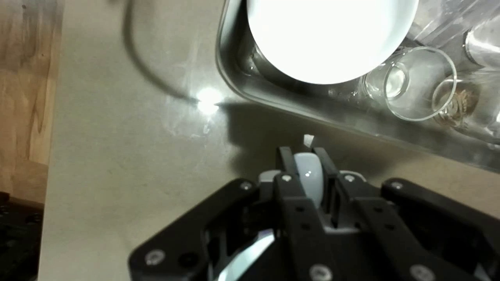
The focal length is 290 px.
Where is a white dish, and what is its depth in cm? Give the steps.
Pixel: (325, 39)
Edge pixels: (256, 42), (400, 42)
Size in the image = 400 − 256 = 144 px
Actual size ≈ 14.0 cm
Depth = focal length × actual size ÷ size in the image = 290 × 14.0 ÷ 144 = 28.2 cm
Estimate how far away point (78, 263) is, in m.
0.233
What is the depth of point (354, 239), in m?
0.093
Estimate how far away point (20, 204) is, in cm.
126.6
